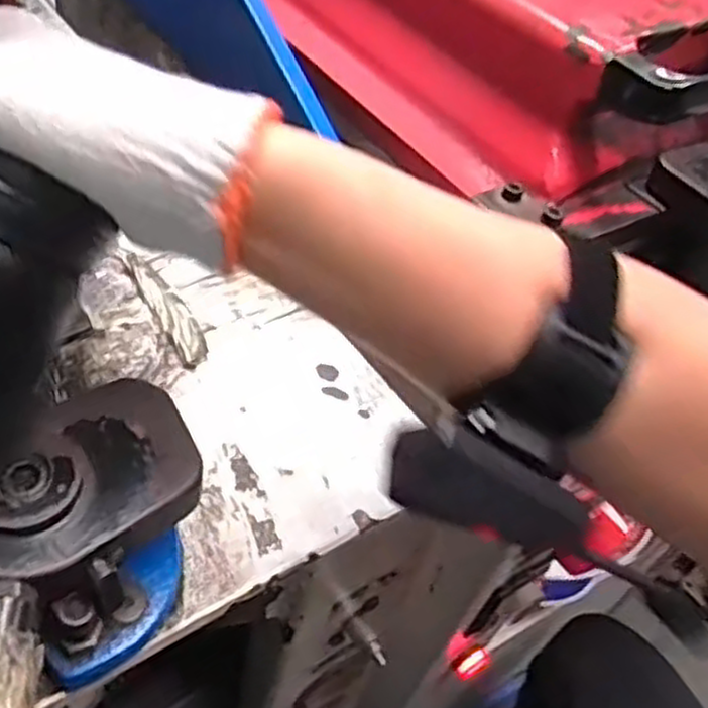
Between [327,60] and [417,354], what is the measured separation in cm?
39.1

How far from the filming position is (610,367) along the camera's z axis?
0.269 meters

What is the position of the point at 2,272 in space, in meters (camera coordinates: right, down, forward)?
(-0.112, -0.026, 0.236)

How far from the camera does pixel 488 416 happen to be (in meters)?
0.284

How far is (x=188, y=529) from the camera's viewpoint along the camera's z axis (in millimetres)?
360

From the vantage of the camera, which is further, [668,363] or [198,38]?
[198,38]

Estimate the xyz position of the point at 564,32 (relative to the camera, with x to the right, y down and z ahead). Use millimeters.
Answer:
(126, -195, 475)

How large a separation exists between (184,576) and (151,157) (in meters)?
0.195

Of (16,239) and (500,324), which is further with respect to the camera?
(500,324)

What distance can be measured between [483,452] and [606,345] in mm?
54

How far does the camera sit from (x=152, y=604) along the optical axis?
32.2 centimetres

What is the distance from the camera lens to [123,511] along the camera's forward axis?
287 millimetres

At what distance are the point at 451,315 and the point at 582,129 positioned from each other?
0.283m

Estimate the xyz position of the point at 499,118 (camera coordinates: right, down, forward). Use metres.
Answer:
(0.094, -0.154, 0.513)

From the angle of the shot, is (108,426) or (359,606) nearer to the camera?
(108,426)

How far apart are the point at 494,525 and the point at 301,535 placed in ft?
0.362

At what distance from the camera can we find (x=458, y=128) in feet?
1.735

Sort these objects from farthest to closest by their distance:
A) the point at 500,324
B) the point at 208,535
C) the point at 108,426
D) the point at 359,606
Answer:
the point at 359,606 > the point at 208,535 > the point at 108,426 > the point at 500,324

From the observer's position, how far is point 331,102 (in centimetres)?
56.0

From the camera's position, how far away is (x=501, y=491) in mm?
282

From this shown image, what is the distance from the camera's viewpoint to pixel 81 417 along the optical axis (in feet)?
1.011

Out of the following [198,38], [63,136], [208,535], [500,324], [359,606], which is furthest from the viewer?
[198,38]

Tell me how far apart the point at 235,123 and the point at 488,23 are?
335 mm
